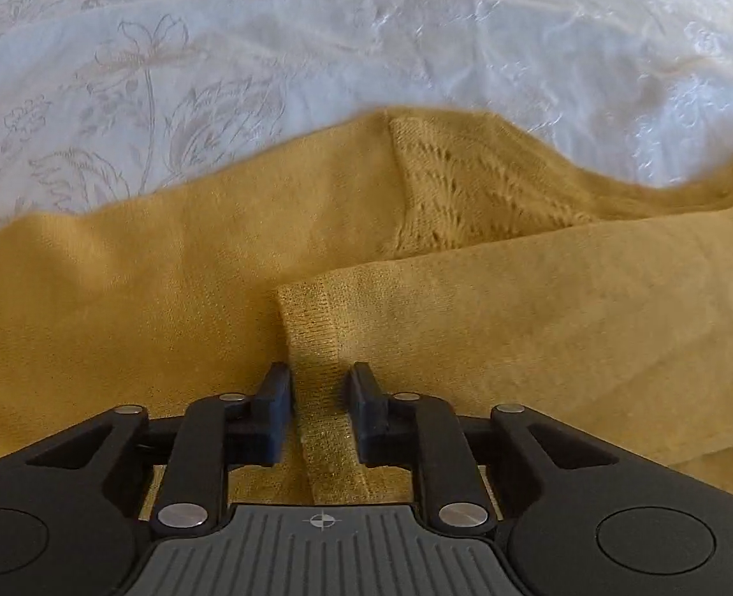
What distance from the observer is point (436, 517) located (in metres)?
0.064

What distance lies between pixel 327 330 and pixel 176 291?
0.189ft

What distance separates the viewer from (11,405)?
5.47 inches

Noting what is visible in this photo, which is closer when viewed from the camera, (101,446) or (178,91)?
(101,446)

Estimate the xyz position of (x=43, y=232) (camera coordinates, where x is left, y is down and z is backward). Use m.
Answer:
(0.129, -0.025, -0.156)

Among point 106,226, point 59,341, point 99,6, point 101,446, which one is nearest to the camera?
point 101,446

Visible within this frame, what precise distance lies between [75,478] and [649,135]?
28.1 centimetres

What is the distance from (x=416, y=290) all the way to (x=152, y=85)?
16.0 cm

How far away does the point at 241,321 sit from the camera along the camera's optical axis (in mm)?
162

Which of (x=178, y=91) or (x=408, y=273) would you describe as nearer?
(x=408, y=273)

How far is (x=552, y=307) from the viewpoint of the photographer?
171 mm

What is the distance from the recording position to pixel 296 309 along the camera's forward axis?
0.162m

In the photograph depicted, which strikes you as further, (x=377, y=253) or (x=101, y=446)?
(x=377, y=253)

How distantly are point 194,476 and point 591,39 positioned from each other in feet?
0.998

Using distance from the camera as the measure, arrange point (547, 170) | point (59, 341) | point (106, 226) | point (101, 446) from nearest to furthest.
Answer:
point (101, 446) → point (59, 341) → point (106, 226) → point (547, 170)

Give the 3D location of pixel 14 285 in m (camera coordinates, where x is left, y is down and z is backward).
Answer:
(0.140, -0.003, -0.151)

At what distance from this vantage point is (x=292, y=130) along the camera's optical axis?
19.5 centimetres

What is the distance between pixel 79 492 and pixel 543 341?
6.05 inches

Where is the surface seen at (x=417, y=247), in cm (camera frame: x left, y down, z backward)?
(-1.9, -1.9, -17.9)

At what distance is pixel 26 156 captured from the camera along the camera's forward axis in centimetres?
17.9

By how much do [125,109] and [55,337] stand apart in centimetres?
11.4

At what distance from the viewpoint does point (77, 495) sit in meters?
0.059

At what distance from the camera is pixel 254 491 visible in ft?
0.465
